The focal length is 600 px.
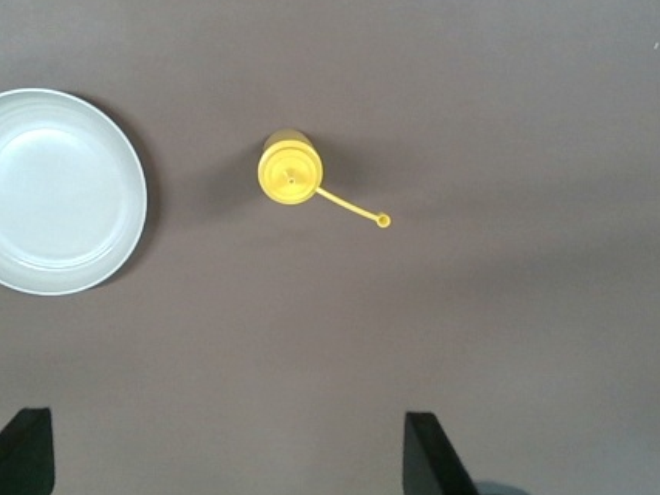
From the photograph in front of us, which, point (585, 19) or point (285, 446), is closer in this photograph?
point (585, 19)

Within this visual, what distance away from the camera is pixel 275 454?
25.83 inches

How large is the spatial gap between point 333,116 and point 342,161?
4.4 cm

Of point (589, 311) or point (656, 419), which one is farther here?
point (656, 419)

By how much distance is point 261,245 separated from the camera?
1.940 ft

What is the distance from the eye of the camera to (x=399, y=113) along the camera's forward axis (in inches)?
22.39

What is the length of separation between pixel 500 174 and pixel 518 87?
83 millimetres

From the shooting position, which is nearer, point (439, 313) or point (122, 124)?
point (122, 124)

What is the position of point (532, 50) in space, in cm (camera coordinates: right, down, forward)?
(18.8, -18.5, 56.4)

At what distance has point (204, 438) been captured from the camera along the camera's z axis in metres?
0.644

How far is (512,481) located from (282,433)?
259mm

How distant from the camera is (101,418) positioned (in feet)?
2.060

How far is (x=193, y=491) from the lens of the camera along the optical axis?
26.00 inches

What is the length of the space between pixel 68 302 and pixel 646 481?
651mm

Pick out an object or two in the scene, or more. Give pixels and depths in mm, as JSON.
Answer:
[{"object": "squeeze bottle", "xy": [286, 167], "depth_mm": 426}, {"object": "beige-white plate", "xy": [42, 191], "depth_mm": 551}]

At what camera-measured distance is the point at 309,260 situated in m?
0.600

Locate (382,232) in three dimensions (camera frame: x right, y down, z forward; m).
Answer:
(0.051, -0.015, 0.599)

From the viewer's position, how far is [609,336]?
0.650 meters
